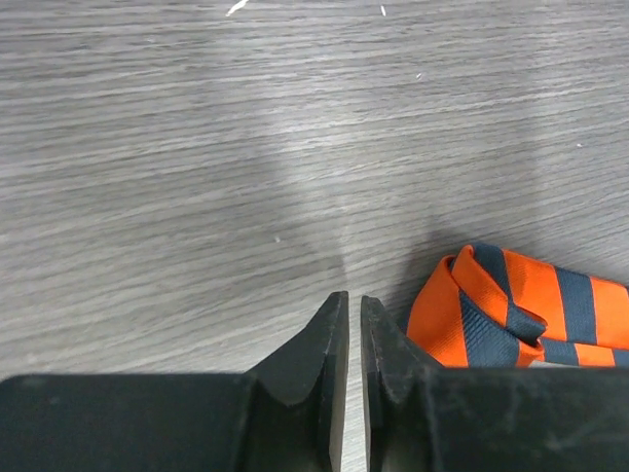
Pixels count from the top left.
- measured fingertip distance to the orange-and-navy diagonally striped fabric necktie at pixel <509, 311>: 0.055 m
